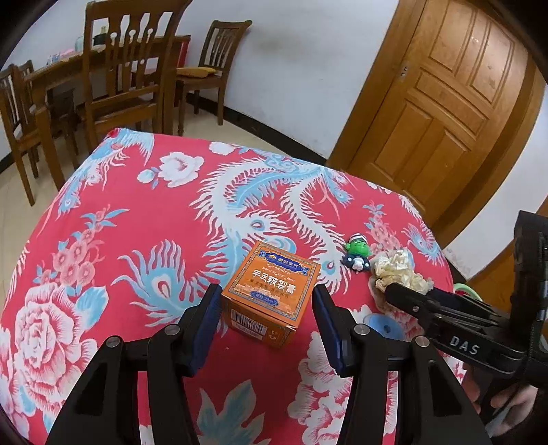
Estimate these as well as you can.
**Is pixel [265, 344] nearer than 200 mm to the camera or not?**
yes

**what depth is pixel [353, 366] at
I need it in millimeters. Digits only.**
63

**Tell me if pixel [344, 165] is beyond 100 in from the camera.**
no

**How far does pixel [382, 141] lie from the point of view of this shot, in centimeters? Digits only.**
121.2

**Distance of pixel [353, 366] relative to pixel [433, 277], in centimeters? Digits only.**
27.3

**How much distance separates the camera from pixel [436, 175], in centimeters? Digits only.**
104.3

